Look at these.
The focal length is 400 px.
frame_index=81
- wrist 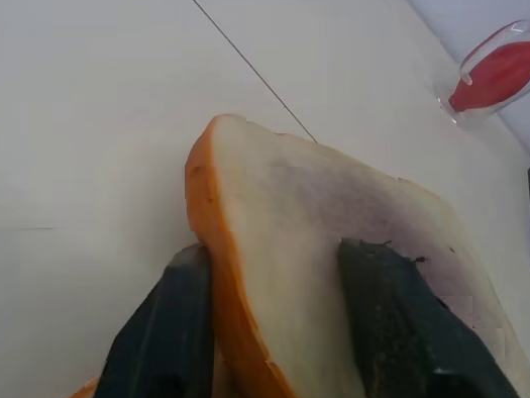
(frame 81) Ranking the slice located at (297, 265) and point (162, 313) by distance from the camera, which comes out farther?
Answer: Farther: the slice located at (297, 265)
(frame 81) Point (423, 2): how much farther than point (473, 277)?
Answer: Around 0.392 metres, I think.
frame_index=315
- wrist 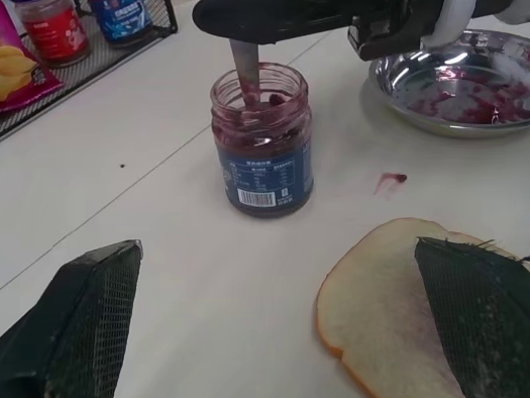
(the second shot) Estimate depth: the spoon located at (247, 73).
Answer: Around 0.223 metres.
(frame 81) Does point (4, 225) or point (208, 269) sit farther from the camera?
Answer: Point (4, 225) is further.
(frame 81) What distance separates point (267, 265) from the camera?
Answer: 0.086 metres.
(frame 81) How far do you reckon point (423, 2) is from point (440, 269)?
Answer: Somewhere around 0.508 metres.
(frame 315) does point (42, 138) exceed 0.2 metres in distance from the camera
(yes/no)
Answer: yes
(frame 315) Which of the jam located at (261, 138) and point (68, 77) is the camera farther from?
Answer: Looks like point (68, 77).
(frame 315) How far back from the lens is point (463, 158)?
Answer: 0.277 metres from the camera.
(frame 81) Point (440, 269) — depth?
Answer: 0.128 metres from the camera.
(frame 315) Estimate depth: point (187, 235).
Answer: Roughly 0.254 metres from the viewpoint.
